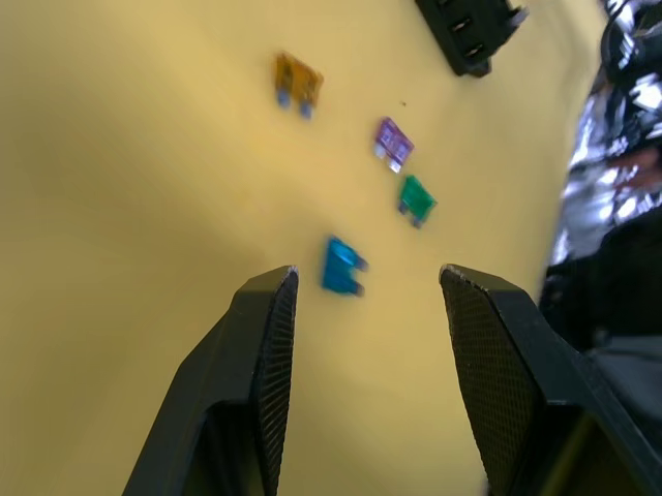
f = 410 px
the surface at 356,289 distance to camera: 15.2 centimetres
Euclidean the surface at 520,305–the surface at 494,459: 2.7 centimetres
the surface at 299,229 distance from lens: 14.3 centimetres
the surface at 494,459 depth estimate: 7.0 centimetres
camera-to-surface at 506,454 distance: 6.6 centimetres
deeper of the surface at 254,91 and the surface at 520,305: The surface at 254,91
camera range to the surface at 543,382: 5.7 centimetres
